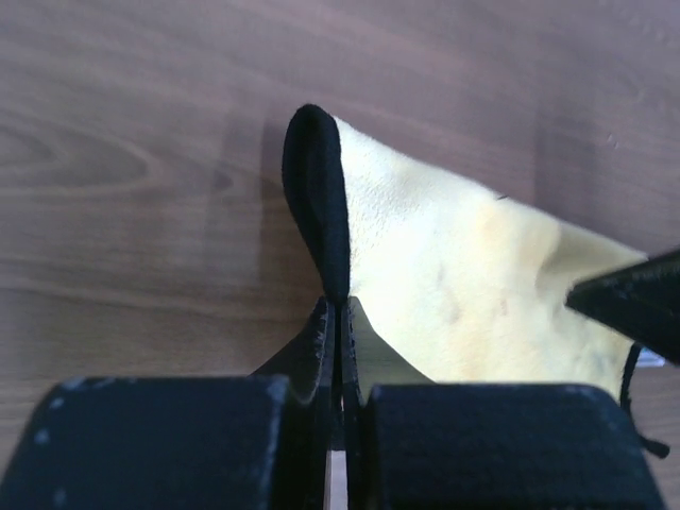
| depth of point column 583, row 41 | 13.0 inches |
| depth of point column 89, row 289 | 6.4 inches |
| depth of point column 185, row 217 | 7.1 inches |
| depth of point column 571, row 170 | 12.1 inches |
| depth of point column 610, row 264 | 11.8 inches |
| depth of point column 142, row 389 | 1.3 inches |
